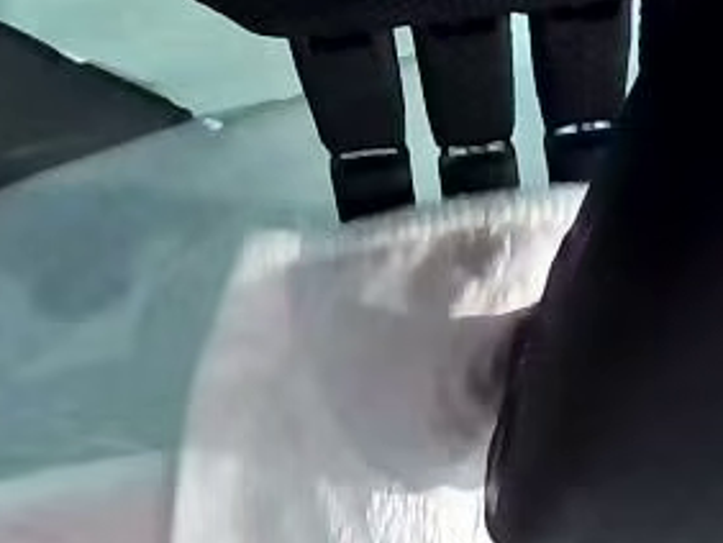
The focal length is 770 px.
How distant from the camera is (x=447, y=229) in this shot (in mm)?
115

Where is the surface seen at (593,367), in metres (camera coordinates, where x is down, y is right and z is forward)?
(0.008, 0.020, 0.065)

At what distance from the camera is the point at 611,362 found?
0.206 feet

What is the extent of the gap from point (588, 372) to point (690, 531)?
0.061 ft

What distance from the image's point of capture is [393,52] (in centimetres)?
11.6

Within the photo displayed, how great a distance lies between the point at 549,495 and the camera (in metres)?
0.078

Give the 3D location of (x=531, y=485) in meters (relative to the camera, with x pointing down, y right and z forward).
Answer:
(0.022, 0.018, 0.080)

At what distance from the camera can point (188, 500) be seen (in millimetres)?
146

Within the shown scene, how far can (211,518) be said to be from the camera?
0.475 ft

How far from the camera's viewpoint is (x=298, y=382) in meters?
0.133

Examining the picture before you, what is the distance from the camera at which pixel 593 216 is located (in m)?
0.063

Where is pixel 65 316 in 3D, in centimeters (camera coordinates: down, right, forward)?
(2.2, -14.6, 43.9)

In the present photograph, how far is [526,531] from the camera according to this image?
3.37 inches
